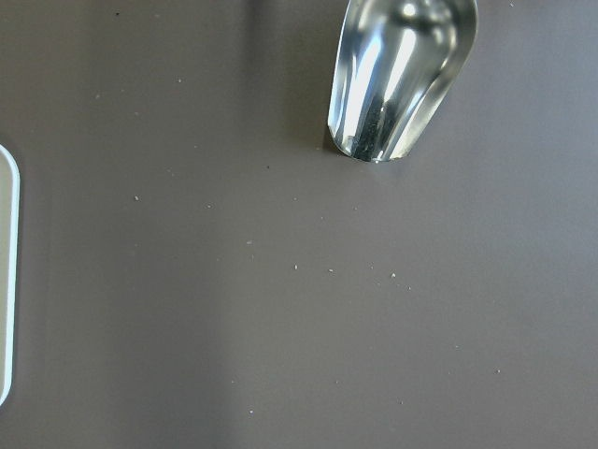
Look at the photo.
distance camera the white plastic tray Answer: around 32.9 centimetres
